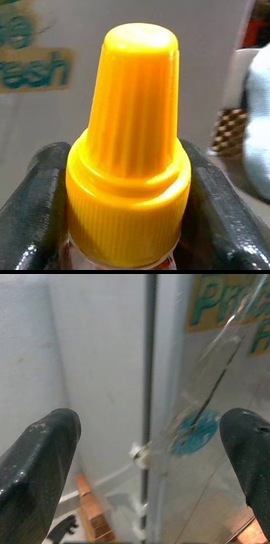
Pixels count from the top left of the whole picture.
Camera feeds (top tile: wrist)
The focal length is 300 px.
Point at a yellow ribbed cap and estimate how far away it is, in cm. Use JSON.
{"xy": [128, 146], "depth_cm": 5.8}
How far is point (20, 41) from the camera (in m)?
0.27
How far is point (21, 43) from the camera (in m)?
0.27
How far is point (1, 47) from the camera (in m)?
0.27
